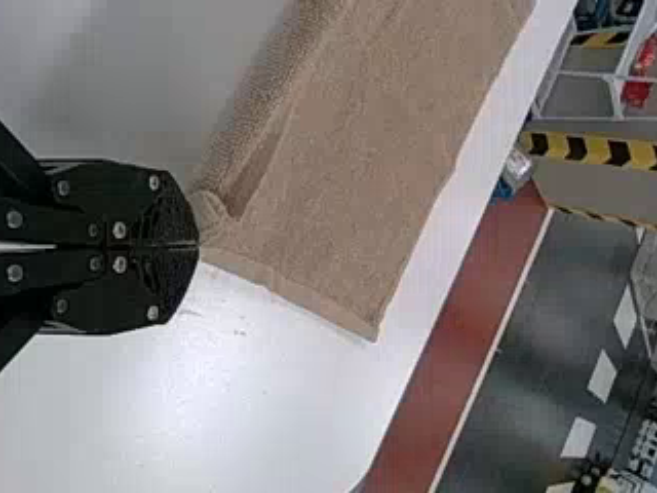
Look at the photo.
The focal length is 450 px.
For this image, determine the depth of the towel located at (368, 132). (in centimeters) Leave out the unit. 37.7
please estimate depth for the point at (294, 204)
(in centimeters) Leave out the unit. 34.1
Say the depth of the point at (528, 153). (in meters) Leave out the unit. 2.319
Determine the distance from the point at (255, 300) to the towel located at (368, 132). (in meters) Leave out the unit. 0.168
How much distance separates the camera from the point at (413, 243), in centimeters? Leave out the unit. 46.2
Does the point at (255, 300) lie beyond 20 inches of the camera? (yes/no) no
